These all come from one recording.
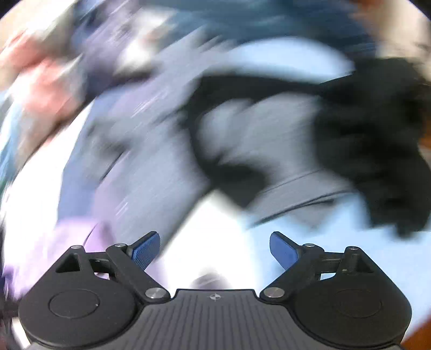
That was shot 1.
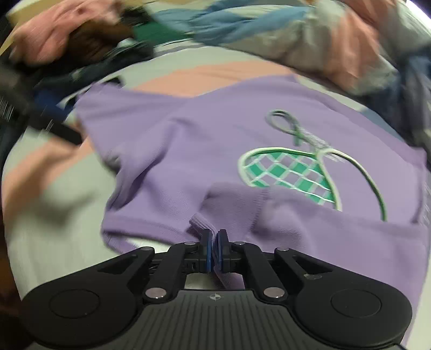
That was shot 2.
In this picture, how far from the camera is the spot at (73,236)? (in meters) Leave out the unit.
0.183
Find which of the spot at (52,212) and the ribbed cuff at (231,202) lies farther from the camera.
spot at (52,212)
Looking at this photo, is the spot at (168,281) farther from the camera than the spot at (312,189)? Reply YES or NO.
NO
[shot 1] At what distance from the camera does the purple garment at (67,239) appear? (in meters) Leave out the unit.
0.316
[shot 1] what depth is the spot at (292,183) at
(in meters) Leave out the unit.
0.248
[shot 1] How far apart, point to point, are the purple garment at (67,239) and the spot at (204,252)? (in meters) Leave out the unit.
0.298
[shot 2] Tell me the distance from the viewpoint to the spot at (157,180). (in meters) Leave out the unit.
0.207
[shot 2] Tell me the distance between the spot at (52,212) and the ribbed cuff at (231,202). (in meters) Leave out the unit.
0.237
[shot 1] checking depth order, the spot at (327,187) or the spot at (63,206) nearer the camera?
spot at (327,187)
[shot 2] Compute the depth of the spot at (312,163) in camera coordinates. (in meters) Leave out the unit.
0.243
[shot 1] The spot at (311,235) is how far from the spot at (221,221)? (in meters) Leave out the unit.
0.121
